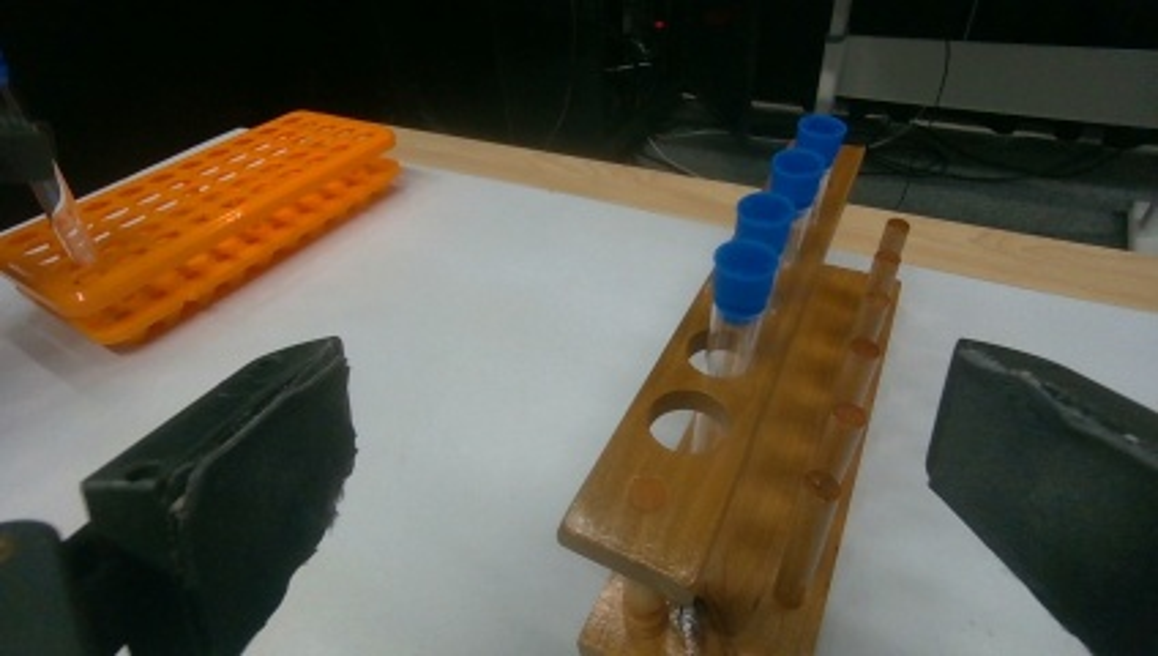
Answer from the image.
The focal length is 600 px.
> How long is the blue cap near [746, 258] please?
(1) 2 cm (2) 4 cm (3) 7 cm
1
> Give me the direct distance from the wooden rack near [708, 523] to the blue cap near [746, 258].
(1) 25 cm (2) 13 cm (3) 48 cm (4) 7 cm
4
